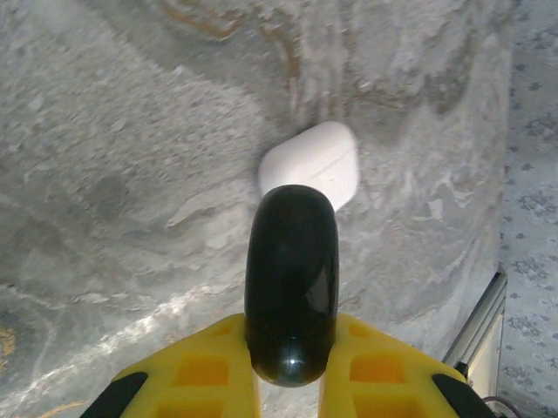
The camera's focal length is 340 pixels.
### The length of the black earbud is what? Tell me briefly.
0.04 m end to end.

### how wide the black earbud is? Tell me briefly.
Just about 0.02 m.

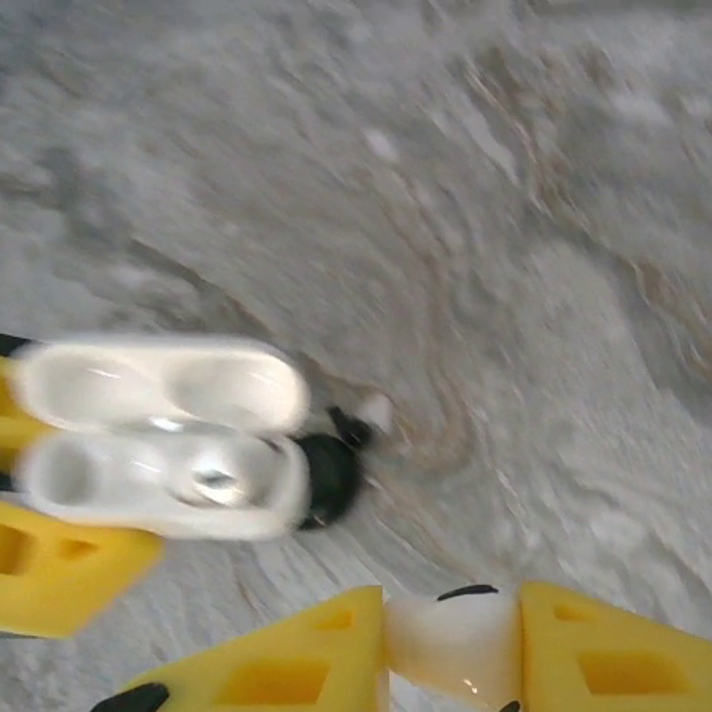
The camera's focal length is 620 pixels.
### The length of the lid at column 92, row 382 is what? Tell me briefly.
0.06 m end to end.

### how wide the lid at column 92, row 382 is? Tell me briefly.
Just about 0.02 m.

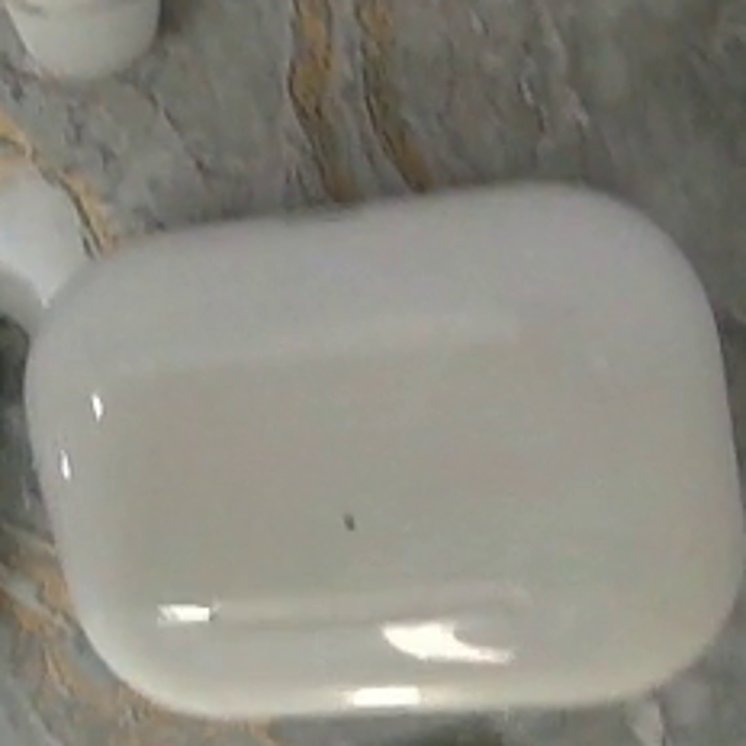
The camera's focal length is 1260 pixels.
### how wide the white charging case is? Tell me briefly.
Just about 0.06 m.

